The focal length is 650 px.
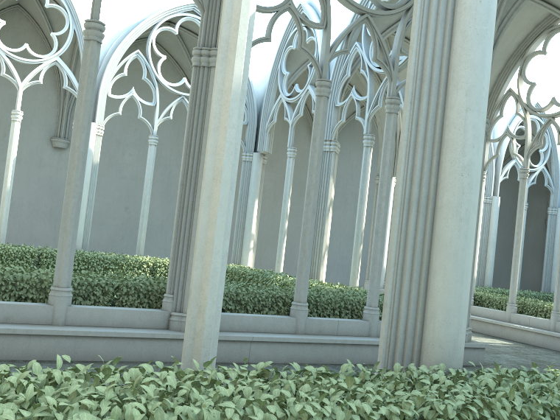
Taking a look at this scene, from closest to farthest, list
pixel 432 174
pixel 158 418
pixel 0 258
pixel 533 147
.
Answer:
pixel 158 418
pixel 432 174
pixel 0 258
pixel 533 147

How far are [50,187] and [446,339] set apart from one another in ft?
57.8

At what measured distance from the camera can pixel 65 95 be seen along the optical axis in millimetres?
19897

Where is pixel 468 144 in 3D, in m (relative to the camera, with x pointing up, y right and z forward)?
(0.44, 1.26, 4.36)

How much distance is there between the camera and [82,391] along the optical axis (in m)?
2.79

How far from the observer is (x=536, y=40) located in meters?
15.8

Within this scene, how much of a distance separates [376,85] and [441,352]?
1640cm

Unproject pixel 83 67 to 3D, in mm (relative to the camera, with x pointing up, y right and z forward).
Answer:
(1735, -2388, 7988)

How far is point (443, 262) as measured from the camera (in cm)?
433

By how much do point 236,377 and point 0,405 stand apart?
130 centimetres

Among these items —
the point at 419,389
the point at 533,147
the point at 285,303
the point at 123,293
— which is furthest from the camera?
the point at 533,147

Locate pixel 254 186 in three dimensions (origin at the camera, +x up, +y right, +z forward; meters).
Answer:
(0.64, -0.70, 18.10)

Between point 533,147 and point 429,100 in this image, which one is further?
point 533,147

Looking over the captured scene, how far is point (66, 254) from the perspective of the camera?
309 inches

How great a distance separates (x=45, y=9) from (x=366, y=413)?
18.2 metres

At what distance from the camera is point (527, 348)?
45.0ft

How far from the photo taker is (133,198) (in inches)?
829

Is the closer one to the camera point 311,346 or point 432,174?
point 432,174

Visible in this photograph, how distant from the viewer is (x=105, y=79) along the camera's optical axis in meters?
16.4

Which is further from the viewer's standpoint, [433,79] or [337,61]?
[337,61]

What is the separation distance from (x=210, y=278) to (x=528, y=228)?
28233 millimetres

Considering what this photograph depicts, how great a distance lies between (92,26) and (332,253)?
17585 millimetres

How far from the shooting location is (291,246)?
23.8 meters
